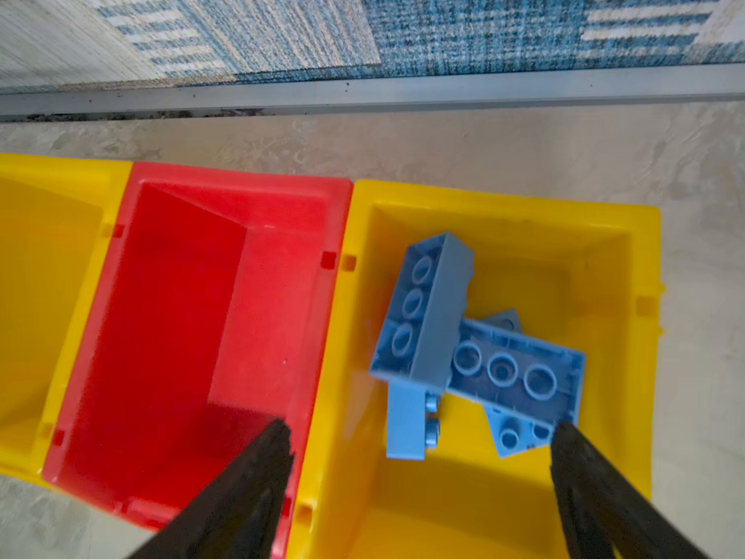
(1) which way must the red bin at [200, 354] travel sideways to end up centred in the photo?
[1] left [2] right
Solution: [2]
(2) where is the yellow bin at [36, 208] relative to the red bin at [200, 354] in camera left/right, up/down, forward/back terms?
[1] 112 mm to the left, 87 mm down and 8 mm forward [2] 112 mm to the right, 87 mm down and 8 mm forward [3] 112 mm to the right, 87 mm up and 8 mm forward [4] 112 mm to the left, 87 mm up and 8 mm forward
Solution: [4]
